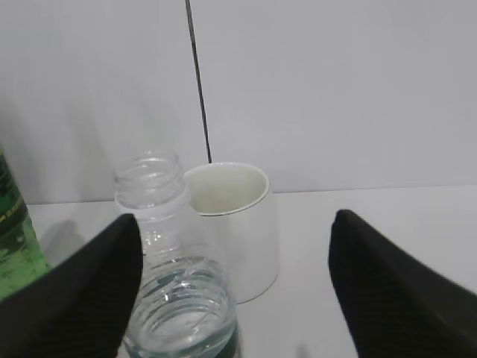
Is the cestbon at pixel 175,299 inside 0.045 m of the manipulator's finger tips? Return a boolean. False
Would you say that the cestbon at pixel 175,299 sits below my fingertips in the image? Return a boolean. True
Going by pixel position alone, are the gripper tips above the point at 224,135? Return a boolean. False
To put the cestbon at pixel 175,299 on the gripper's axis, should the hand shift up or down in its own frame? Down
